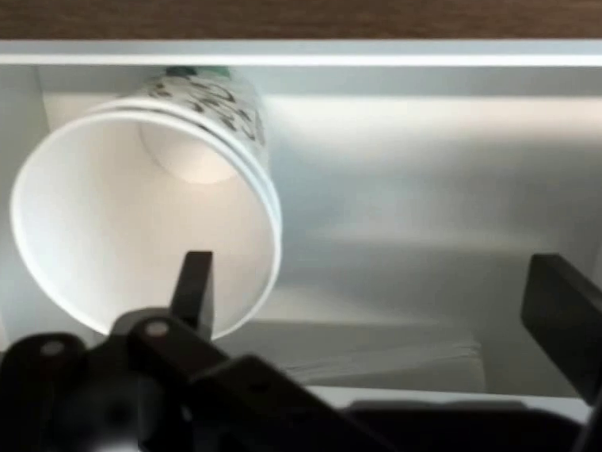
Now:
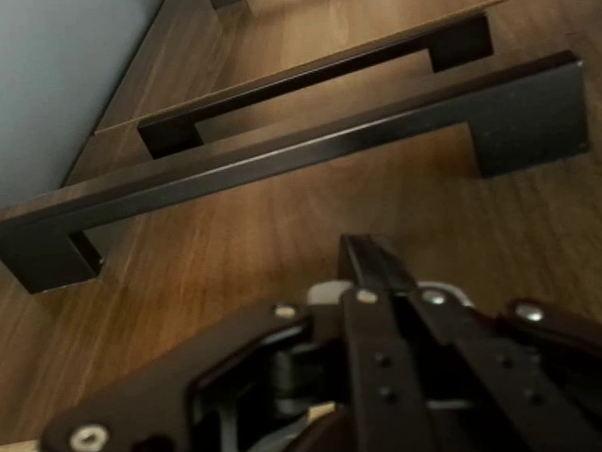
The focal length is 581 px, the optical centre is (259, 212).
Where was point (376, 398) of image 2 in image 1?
on the gripper
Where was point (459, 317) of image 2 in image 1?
on the gripper
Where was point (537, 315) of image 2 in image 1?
on the gripper
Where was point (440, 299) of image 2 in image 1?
on the gripper
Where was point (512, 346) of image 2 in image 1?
on the gripper
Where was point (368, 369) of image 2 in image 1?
on the gripper
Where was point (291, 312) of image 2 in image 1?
on the gripper
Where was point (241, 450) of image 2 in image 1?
on the gripper
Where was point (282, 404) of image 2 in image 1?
on the gripper
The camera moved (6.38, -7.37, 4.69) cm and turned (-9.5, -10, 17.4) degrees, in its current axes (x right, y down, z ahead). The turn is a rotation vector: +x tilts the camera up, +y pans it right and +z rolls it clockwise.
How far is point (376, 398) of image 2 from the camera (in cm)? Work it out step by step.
Match in image 1: it moves with the camera, so can't triangulate
Depth ≈ 8.8 cm
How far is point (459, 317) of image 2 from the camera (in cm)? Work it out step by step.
Match in image 1: it moves with the camera, so can't triangulate
Depth ≈ 12.1 cm
